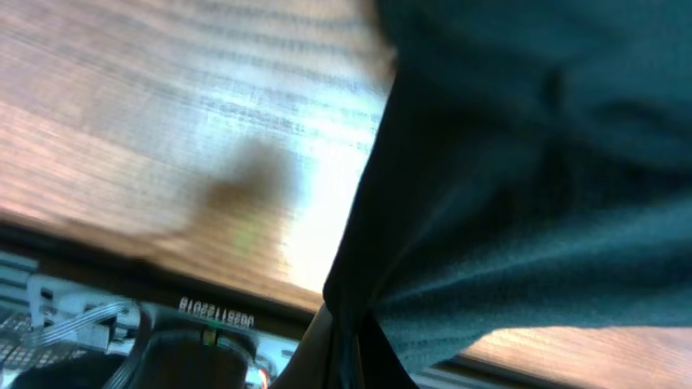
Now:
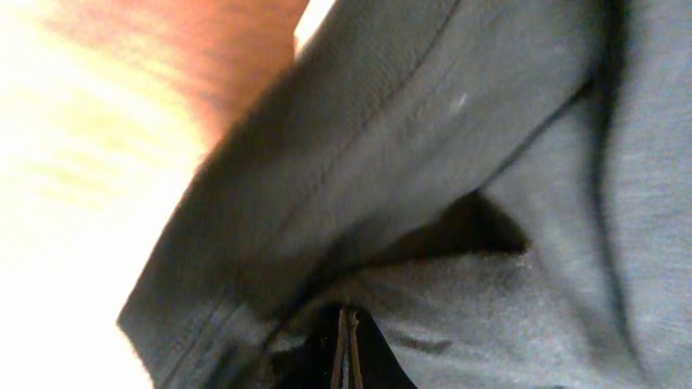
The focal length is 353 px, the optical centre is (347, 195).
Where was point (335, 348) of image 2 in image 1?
on the gripper
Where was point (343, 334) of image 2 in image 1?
on the gripper
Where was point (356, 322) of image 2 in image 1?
on the gripper
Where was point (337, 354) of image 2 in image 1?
on the gripper
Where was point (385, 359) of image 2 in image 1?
on the gripper
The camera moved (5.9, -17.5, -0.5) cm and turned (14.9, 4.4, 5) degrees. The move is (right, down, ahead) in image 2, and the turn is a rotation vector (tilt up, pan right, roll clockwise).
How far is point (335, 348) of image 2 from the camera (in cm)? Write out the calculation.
Match in image 1: it moves with the camera, so can't triangulate
Depth ≈ 6.8 cm
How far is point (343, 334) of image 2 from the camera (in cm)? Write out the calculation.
Match in image 1: it moves with the camera, so can't triangulate
Depth ≈ 7.8 cm
